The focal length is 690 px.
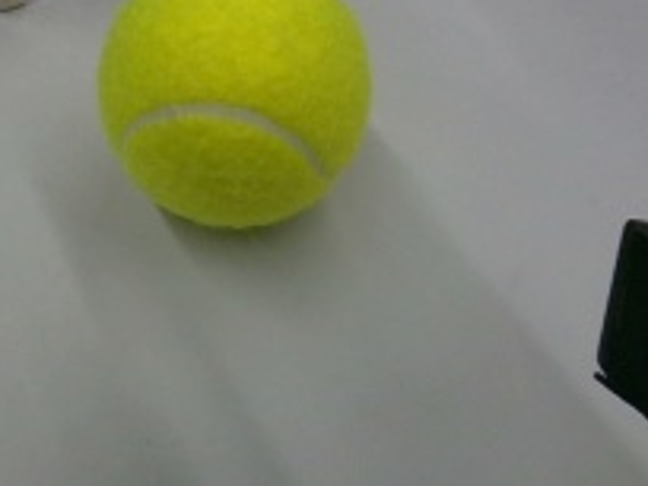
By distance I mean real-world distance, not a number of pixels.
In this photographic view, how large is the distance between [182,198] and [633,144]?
0.477ft

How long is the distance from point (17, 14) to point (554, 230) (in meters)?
0.18

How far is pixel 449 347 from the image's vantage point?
0.18 metres

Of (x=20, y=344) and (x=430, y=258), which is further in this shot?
(x=430, y=258)

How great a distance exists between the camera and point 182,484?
5.95 inches

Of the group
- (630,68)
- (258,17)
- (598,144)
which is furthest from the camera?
(630,68)

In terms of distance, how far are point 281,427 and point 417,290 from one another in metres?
0.05

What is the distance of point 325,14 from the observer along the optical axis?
0.15 m

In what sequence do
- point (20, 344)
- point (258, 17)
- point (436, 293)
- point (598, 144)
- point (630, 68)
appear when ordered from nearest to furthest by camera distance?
point (258, 17) < point (20, 344) < point (436, 293) < point (598, 144) < point (630, 68)

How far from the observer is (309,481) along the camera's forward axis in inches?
6.17

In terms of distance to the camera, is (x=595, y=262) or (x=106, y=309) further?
(x=595, y=262)

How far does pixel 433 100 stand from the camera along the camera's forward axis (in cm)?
22.4

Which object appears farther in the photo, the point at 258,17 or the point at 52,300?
the point at 52,300

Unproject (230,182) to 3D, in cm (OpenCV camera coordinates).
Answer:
(-2.1, -1.3, 14.9)

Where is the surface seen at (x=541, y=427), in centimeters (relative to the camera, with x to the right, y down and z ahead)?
(4.9, 4.2, 17.3)

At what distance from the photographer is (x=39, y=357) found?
159 mm

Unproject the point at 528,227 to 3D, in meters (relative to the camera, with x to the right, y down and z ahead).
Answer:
(0.056, -0.005, 0.203)

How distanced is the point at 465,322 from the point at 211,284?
0.07 meters

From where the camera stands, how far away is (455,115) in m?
0.22

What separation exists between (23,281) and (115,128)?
0.05 meters

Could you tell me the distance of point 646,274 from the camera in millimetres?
90

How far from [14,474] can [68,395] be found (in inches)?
0.80

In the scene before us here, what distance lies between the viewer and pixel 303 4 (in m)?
0.15
